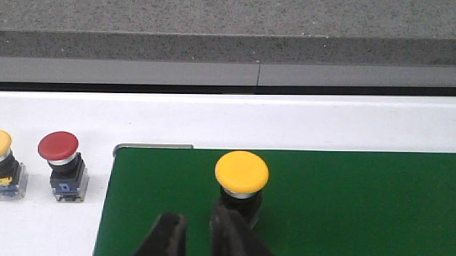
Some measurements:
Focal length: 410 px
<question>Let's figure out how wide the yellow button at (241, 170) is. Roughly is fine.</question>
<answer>That'd be about 4 centimetres.</answer>
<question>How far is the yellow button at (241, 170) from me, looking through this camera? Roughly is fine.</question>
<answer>30 centimetres, roughly.</answer>
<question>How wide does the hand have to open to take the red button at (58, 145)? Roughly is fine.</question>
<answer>Approximately 4 centimetres.</answer>
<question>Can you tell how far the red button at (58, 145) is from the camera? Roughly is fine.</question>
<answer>Maybe 40 centimetres.</answer>
